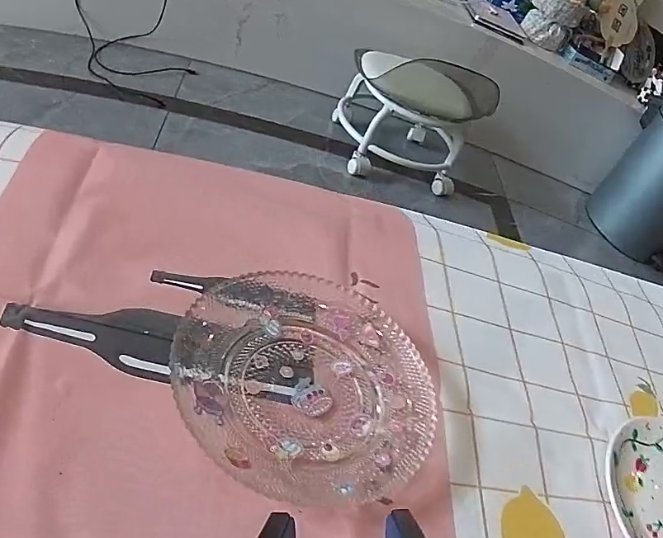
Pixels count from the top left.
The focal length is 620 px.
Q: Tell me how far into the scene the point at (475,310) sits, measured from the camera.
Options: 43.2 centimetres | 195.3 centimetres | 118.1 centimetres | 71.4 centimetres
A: 43.2 centimetres
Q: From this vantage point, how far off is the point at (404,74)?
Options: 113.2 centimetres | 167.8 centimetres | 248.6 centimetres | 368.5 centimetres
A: 113.2 centimetres
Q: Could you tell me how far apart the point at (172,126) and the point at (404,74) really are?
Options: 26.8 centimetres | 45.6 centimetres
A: 45.6 centimetres
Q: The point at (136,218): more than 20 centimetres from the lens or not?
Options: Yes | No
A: Yes
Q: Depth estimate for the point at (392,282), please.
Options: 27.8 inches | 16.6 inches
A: 16.6 inches
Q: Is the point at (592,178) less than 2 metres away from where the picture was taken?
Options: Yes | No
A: Yes
